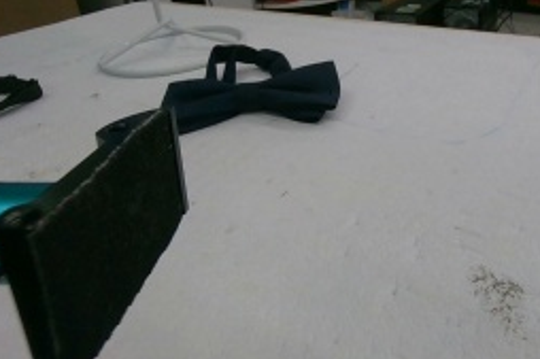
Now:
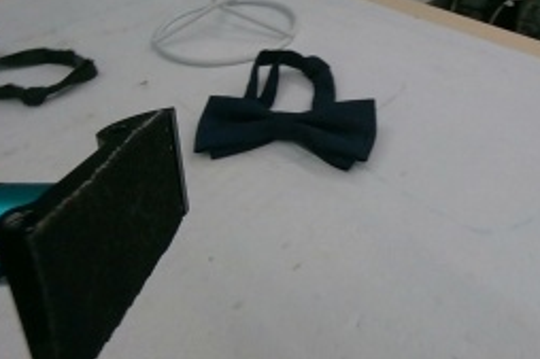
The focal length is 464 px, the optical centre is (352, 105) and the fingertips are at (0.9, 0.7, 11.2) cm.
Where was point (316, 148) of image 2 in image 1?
[283, 109]
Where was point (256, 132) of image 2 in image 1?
[221, 103]
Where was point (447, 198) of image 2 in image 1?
[417, 127]
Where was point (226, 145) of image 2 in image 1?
[192, 118]
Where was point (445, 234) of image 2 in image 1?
[422, 149]
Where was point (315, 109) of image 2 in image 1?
[277, 78]
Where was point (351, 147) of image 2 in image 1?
[319, 99]
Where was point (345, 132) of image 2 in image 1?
[311, 90]
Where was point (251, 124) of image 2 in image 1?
[216, 97]
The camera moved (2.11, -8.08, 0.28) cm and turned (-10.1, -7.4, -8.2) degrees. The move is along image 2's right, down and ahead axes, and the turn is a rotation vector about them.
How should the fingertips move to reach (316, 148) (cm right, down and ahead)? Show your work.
Match in image 1: (283, 109)
Lens distortion: small
Corrected for the turn = (283, 109) rotated by (10.1, 7.4, 8.2) degrees = (349, 21)
Parallax in y = 21 - 148 = -127 px
Pixels from centre = 21 - 105 = -84 px
Depth = (focal length * move down - pixels from centre * move ahead) / parallax = (464 * (-8.08) - (-84) * 0.28) / (-127) = (-3749.12 - (-23.52)) / (-127) = -3725.6 / (-127) = 29.3 cm
Right of the camera = (x - centre x) * depth / focal length = (316 - 352) * 29.3 / 464 = -2.3 cm
Down from the camera = (y - centre y) * depth / focal length = (148 - 105) * 29.3 / 464 = 2.7 cm
From the fingertips = (right, down, depth) - fingertips = (-2.3, 2.7, 29.3) - (0.9, 0.7, 11.2) = (-3.2, 2.0, 18.1) cm
If I closed now, would that point be between the fingertips? no
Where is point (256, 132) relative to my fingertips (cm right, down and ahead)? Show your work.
Match in image 1: (221, 103)
Lens distortion: small
Corrected for the turn = (221, 103) rotated by (10.1, 7.4, 8.2) degrees = (289, 7)
Parallax in y = 7 - 132 = -125 px
Pixels from centre = 7 - 105 = -98 px
Depth = (focal length * move down - pixels from centre * move ahead) / parallax = (464 * (-8.08) - (-98) * 0.28) / (-125) = (-3749.12 - (-27.44)) / (-125) = -3721.68 / (-125) = 29.8 cm
Right of the camera = (x - centre x) * depth / focal length = (256 - 352) * 29.8 / 464 = -6.2 cm
Down from the camera = (y - centre y) * depth / focal length = (132 - 105) * 29.8 / 464 = 1.7 cm
From the fingertips = (right, down, depth) - fingertips = (-6.2, 1.7, 29.8) - (0.9, 0.7, 11.2) = (-7.1, 1.0, 18.6) cm
If I closed now, would that point be between the fingertips? no
